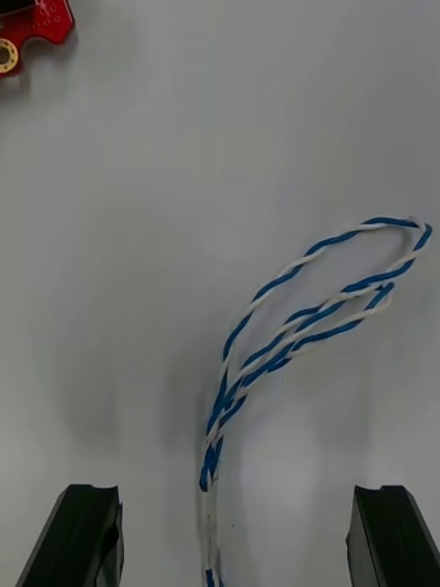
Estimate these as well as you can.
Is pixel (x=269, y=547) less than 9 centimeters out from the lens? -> no
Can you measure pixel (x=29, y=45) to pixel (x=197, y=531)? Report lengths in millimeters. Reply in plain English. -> Going straight from pixel (x=29, y=45) to pixel (x=197, y=531) covers 114 millimeters.
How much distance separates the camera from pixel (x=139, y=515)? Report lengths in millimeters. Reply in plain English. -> The distance from the camera to pixel (x=139, y=515) is 127 millimeters.
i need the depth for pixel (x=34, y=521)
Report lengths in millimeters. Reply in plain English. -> The distance from the camera to pixel (x=34, y=521) is 130 millimeters.
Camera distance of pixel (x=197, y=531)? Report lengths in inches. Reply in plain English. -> In this image, the depth of pixel (x=197, y=531) is roughly 5.0 inches.
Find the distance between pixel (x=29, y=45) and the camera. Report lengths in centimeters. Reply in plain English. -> Relative to the camera, pixel (x=29, y=45) sits at a depth of 9.9 centimeters.
